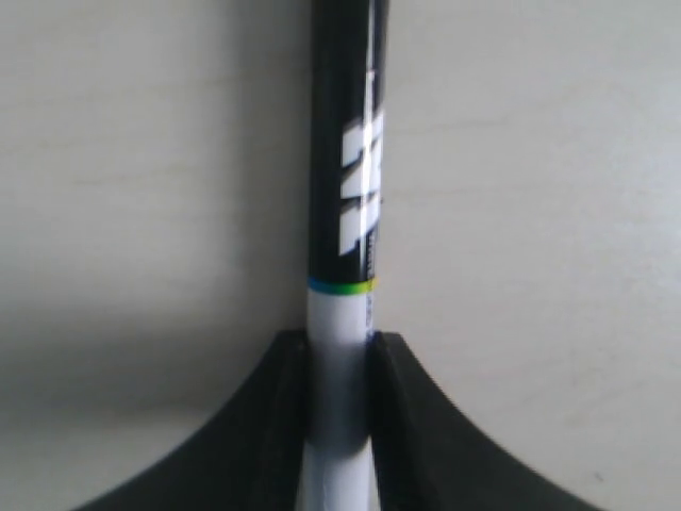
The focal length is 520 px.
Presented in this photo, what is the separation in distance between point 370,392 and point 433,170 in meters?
0.049

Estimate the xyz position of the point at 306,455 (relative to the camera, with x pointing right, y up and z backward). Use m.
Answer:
(-0.007, -0.046, -0.109)

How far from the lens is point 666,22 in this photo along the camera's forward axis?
0.118 metres

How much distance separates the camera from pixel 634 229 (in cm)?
12.7

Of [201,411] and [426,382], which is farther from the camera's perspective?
[201,411]

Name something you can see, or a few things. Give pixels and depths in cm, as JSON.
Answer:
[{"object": "marker", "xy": [343, 160], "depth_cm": 9.6}]

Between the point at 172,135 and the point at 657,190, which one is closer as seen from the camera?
the point at 172,135

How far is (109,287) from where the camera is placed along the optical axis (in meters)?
0.110

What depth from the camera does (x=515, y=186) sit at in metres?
0.119

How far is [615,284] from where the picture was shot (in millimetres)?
129

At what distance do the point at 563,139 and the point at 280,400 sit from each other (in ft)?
0.276

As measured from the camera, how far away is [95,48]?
0.328 feet

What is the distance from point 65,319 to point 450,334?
0.085m

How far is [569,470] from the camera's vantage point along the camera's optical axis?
13.9 cm

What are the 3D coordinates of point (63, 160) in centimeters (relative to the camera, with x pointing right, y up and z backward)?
(-5.4, 1.4, -10.3)

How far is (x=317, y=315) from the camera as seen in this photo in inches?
4.05

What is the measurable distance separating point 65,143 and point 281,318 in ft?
0.185
